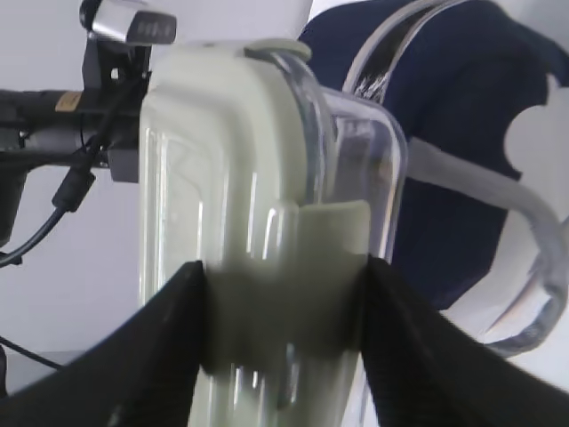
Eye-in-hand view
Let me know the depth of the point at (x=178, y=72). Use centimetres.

12.9

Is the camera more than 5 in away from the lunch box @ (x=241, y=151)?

No

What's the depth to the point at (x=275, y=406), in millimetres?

104

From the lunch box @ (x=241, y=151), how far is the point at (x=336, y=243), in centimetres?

2.9

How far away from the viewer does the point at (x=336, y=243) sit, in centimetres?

9.6

